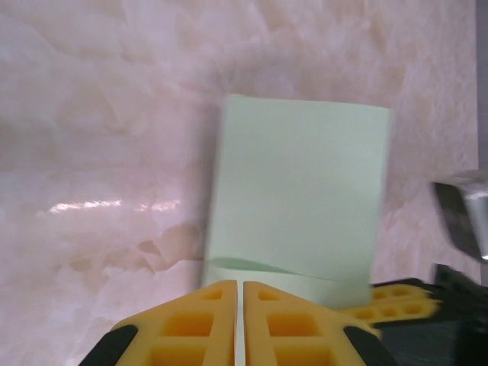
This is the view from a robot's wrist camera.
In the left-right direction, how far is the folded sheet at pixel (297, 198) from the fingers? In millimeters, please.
right by 31 millimeters
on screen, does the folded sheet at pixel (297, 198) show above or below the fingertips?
above
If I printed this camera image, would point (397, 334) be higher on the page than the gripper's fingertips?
no
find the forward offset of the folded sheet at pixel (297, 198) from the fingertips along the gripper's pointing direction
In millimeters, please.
79 millimeters
